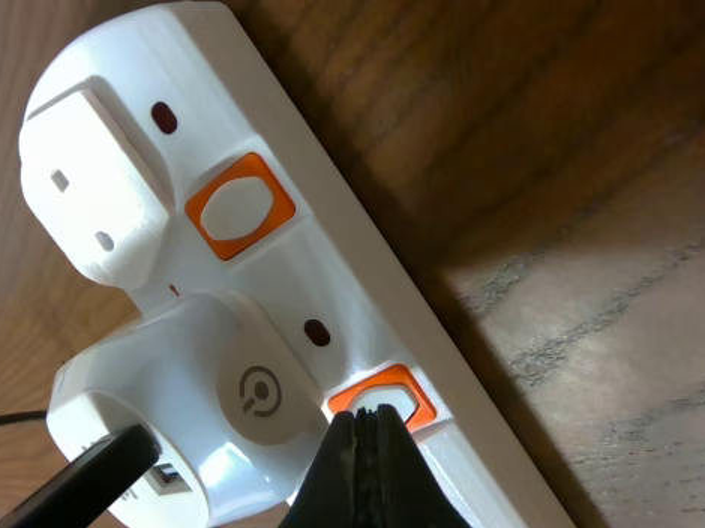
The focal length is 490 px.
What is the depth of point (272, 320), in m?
0.108
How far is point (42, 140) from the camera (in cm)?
11.4
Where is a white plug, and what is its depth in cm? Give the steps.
Location: (90, 188)
Edge pixels: (36, 114), (150, 271)
Size in pixels = √((150 - 36)² + (271 - 114)²) = 194 px
Real size ≈ 4.4 cm
Distance = focal length · real size / size in pixels = 490 · 4.4 / 194 = 11.1 cm
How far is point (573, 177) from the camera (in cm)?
9.0
